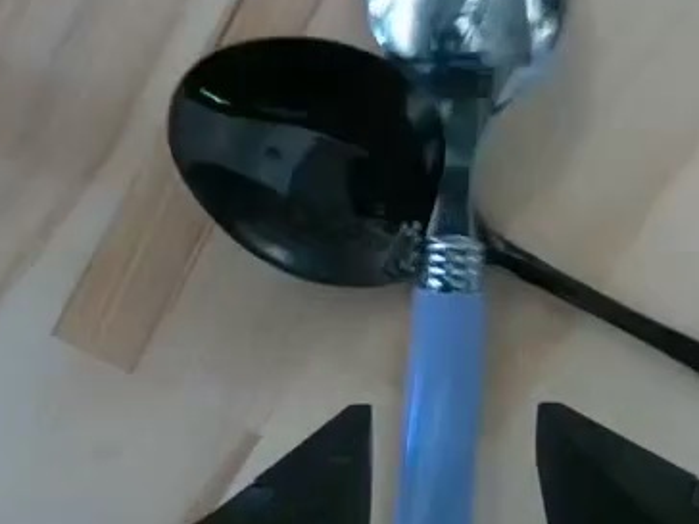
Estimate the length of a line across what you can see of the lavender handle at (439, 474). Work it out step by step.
Real size ~ 1.4 cm
Endpoints: (402, 471), (472, 477)
Size in the image = sqrt((472 - 402)**2 + (477 - 471)**2) = 70 px
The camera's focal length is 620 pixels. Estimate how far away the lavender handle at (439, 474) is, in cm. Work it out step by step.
Depth = focal length * real size / size in the image = 620 * 1.4 / 70 = 12.4 cm
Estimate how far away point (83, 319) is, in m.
0.114
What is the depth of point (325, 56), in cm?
9.8
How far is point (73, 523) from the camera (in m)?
0.126
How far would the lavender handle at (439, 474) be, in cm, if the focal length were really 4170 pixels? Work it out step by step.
Depth = focal length * real size / size in the image = 4170 * 1.4 / 70 = 83.4 cm
